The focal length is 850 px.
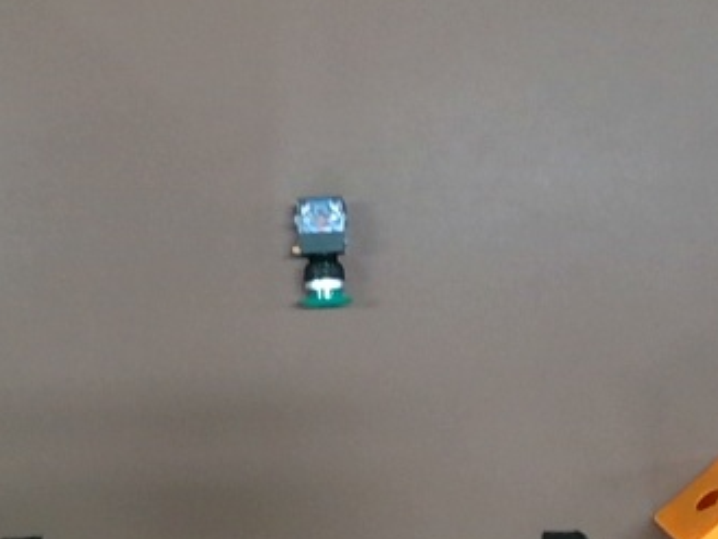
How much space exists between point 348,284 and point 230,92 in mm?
169

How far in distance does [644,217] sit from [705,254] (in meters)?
0.05

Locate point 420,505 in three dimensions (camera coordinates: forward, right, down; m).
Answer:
(0.629, 0.045, 0.173)

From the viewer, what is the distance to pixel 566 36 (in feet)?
2.04

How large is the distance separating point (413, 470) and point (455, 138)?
24.7 cm

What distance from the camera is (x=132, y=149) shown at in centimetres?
63.2

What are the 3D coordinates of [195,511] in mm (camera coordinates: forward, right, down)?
(633, -122, 180)

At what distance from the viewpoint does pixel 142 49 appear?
0.63 metres

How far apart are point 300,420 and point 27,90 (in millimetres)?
324

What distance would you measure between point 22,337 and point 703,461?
0.51m

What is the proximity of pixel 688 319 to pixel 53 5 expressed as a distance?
530mm

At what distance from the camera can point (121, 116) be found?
2.072 ft

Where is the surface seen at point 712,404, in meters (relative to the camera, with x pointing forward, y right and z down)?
(0.621, 0.258, 0.099)

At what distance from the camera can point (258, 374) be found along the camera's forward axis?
0.63 metres

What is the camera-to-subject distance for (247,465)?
2.073ft

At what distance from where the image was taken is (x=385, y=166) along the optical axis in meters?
0.63

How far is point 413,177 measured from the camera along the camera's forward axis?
0.63 metres

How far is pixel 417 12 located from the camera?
624 millimetres
